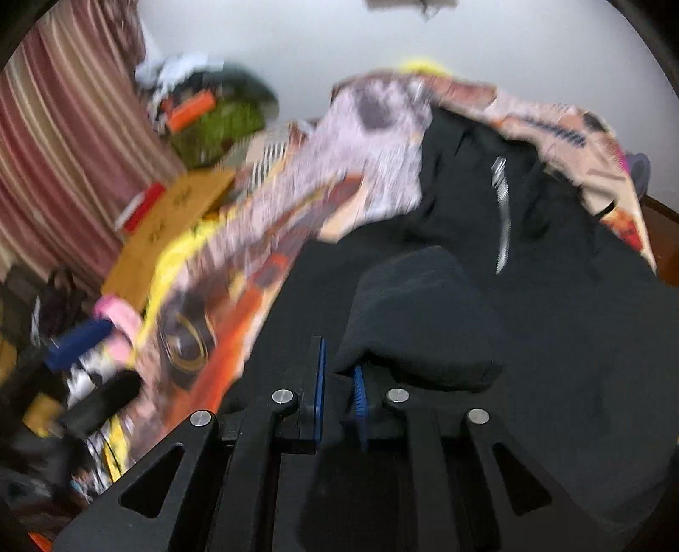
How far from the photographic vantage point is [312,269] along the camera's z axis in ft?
1.07

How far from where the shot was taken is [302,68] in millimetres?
1073

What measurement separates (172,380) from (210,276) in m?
0.18

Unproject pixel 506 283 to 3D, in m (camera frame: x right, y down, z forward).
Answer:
(0.155, 0.002, 0.195)

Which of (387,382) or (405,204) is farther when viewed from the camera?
(405,204)

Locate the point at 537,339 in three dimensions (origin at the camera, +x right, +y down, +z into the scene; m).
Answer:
(0.163, 0.047, 0.157)

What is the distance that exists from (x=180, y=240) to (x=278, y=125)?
4.647 ft

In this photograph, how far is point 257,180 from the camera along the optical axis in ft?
2.60

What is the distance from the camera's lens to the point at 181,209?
0.65 meters

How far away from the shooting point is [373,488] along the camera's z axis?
0.14 metres

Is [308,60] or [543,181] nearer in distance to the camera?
[543,181]

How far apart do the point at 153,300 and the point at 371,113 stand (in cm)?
53.7

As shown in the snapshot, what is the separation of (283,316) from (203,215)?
1.559 feet

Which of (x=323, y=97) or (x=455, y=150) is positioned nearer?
(x=455, y=150)

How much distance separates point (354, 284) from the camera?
0.27 meters

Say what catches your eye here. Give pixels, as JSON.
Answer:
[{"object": "black hoodie", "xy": [419, 323]}]

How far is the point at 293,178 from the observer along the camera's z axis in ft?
1.62

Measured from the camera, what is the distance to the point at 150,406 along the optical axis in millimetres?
311
